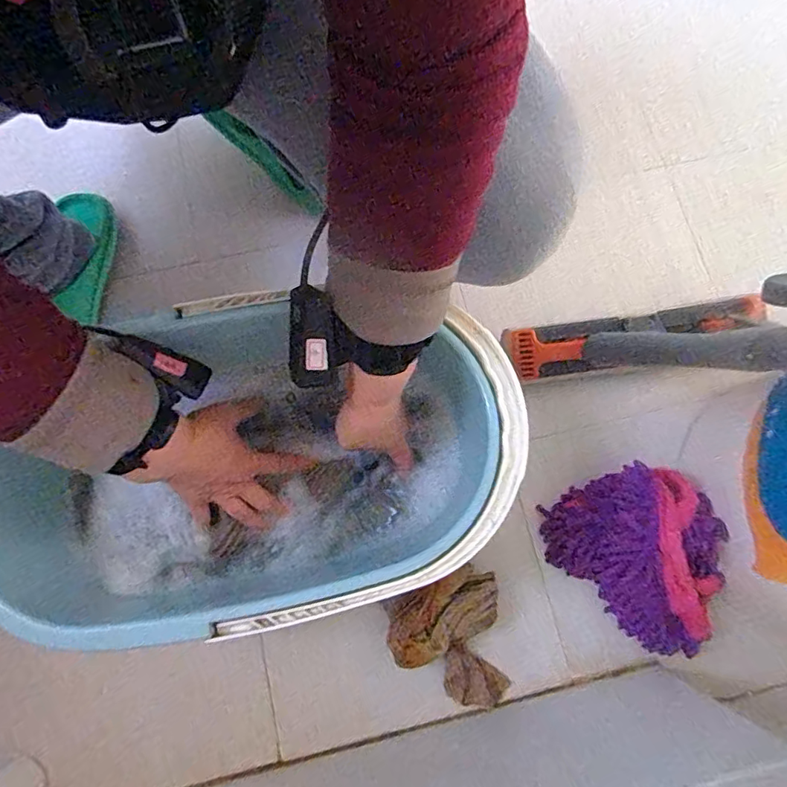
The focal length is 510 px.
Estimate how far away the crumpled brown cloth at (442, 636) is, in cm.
50.7
